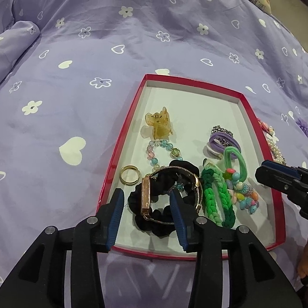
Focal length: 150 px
Could you estimate how much farther the spot at pixel 59,183 is from the camera than the rose-gold watch at 146,199 (centimetres)? -> 2 cm
Is the camera closer to the red tray at 115,164 than to the black scrunchie at 154,213? Answer yes or no. -> no
So which is further, the spot at pixel 58,53 or the spot at pixel 24,127? -> the spot at pixel 58,53
How far away does the spot at pixel 64,92 sit from the point where this was shot (centimetres)? -> 22 cm
Which is nearer to us in this shot, the spot at pixel 27,173 or the spot at pixel 132,43? -> the spot at pixel 27,173
Check whether the distance from the camera to the spot at pixel 190,193 exceeds 30 cm. Answer yes or no. -> no
